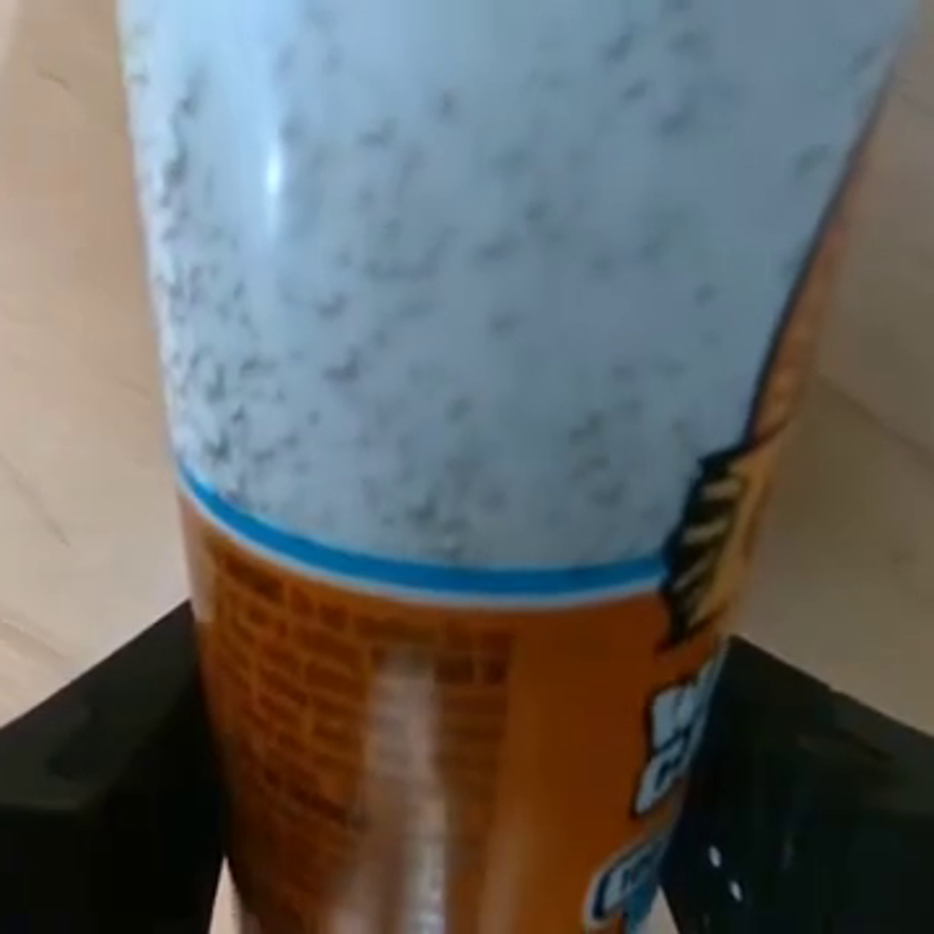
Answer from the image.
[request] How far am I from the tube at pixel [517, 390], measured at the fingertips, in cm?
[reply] About 6 centimeters.
